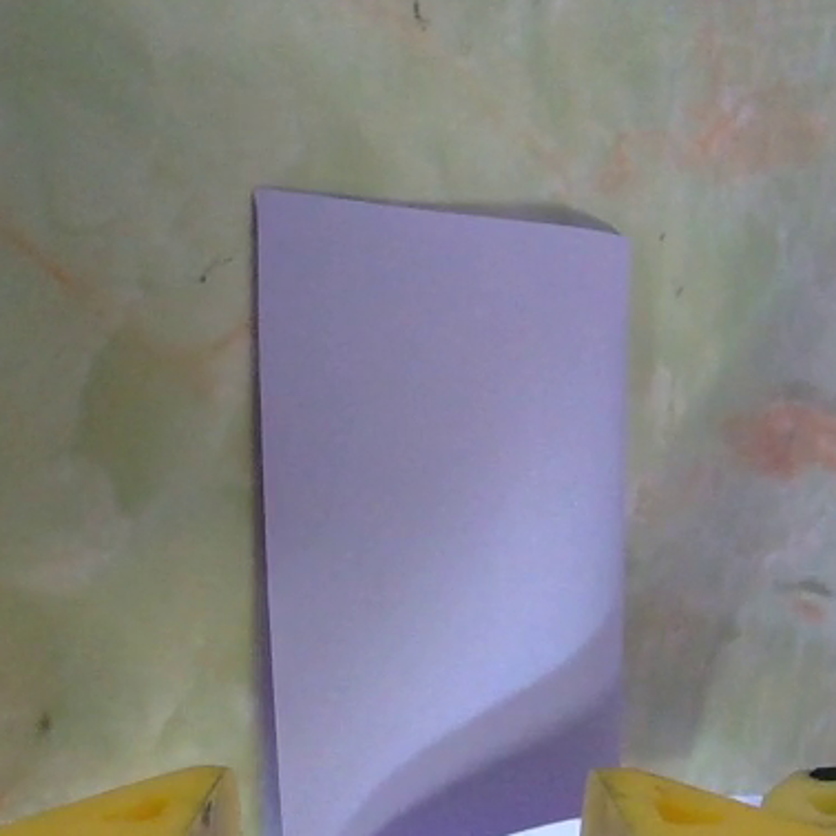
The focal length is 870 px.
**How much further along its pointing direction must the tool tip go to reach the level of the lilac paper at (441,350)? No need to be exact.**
6 cm from the fingertips.

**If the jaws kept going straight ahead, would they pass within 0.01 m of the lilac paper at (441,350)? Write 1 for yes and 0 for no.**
0

